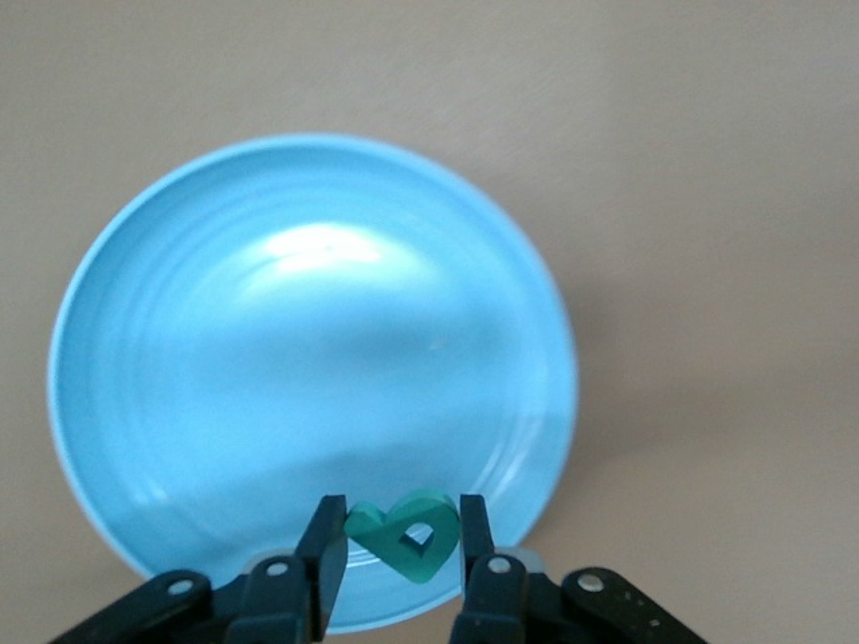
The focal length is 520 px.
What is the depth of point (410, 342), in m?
0.219
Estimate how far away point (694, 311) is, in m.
0.233
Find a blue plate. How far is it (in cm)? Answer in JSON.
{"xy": [270, 349], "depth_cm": 21.4}
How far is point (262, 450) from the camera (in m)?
0.219
